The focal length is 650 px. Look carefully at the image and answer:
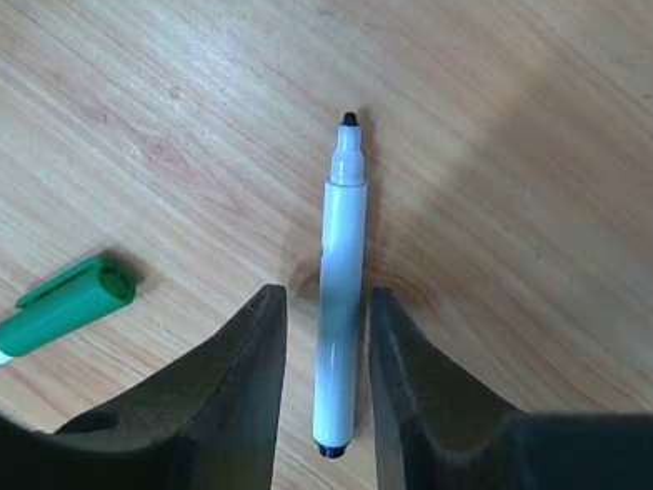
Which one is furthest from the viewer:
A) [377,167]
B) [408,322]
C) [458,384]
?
[377,167]

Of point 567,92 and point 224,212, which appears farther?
point 224,212

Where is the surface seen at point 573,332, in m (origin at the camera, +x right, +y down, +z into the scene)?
(0.055, 0.019, 0.142)

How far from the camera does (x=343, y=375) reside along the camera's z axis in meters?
0.15

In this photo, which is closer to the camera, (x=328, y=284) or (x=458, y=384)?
(x=458, y=384)

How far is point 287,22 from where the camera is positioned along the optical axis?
0.434 feet

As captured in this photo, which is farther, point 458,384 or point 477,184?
point 477,184

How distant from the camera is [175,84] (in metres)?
0.14

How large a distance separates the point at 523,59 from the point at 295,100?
0.157 ft

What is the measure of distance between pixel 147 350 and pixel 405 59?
0.334 ft

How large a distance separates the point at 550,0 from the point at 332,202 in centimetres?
5.9

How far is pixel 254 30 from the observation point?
13.5 centimetres

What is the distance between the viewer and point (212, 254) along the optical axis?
15.8cm

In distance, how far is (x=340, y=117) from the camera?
137 millimetres

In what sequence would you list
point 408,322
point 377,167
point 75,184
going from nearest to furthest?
1. point 408,322
2. point 377,167
3. point 75,184

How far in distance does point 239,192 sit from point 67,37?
2.04 inches

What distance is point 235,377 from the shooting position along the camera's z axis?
0.09 meters

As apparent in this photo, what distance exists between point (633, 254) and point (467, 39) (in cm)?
5.6

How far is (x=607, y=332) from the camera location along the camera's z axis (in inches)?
5.52

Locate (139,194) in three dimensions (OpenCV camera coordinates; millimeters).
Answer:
(-45, -12, 157)

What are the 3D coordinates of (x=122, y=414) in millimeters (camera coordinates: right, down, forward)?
(-24, 20, 80)

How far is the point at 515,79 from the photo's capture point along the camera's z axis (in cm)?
12.5
